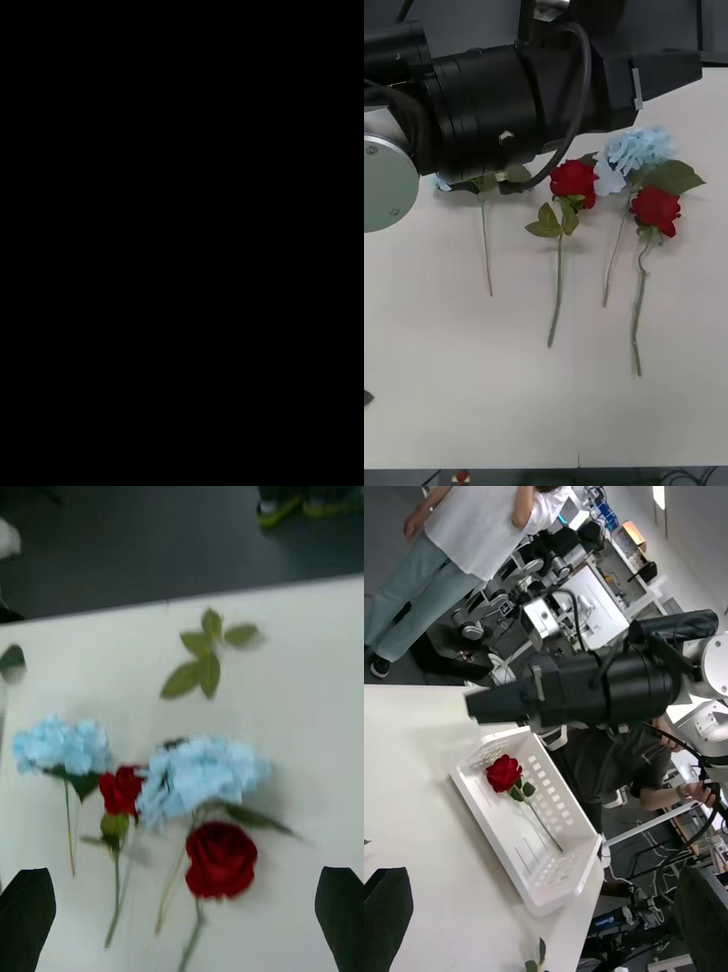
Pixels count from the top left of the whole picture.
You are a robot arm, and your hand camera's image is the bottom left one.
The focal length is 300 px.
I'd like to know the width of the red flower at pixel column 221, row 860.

Around 7.5 cm.

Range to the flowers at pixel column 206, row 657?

Around 40.5 cm.

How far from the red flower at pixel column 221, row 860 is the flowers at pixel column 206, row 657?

Around 25.5 cm.

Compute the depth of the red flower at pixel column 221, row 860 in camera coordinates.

Around 33.0 cm.

